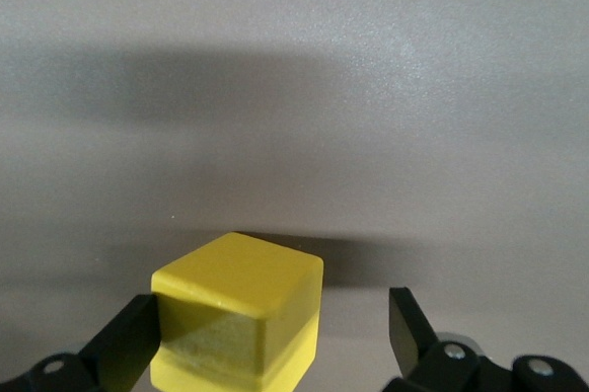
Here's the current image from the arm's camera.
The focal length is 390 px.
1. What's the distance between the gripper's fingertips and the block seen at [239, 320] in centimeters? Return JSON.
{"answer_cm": 3.7}
